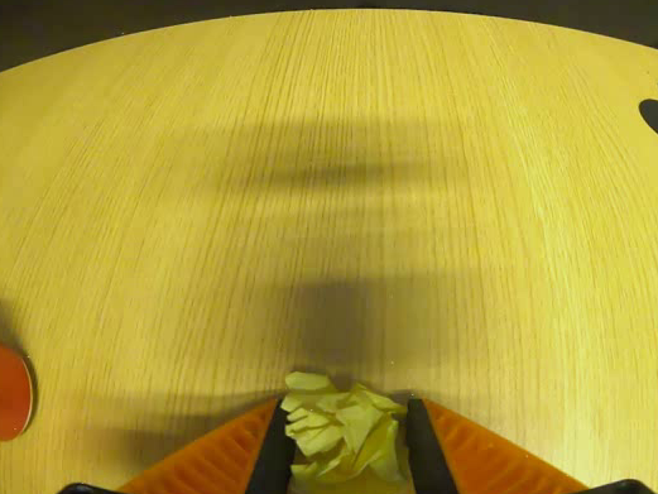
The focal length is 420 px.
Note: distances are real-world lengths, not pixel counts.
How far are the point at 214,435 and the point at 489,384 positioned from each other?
4.35 inches

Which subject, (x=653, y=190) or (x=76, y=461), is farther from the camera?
(x=653, y=190)

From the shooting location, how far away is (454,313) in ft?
0.55

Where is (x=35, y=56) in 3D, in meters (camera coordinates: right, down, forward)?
(-0.327, -0.241, 0.308)

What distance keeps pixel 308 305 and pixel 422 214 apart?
0.245 ft

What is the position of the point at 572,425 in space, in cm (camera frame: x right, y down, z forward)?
(10.6, 8.8, 13.6)

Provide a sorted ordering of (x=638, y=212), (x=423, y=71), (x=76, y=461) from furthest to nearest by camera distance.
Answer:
(x=423, y=71) > (x=638, y=212) > (x=76, y=461)

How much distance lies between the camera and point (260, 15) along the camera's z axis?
11.99 inches

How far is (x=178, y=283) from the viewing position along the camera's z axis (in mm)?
182

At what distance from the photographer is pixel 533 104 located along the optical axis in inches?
8.98

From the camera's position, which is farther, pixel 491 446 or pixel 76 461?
pixel 76 461

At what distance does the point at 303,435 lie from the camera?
0.386ft

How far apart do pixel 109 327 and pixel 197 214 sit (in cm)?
8.1

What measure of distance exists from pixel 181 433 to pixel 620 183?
279 millimetres

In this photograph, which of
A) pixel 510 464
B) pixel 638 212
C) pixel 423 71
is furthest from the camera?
pixel 423 71

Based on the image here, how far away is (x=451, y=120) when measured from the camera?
22.3 centimetres

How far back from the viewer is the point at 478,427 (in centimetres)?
11.1

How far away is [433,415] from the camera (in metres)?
0.12

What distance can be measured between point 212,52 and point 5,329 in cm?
27.1

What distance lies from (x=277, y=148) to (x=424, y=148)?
83 mm

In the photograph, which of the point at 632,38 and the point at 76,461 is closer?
the point at 76,461

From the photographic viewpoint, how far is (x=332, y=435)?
4.67 inches

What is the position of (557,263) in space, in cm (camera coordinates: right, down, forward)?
(11.2, 0.9, 17.4)
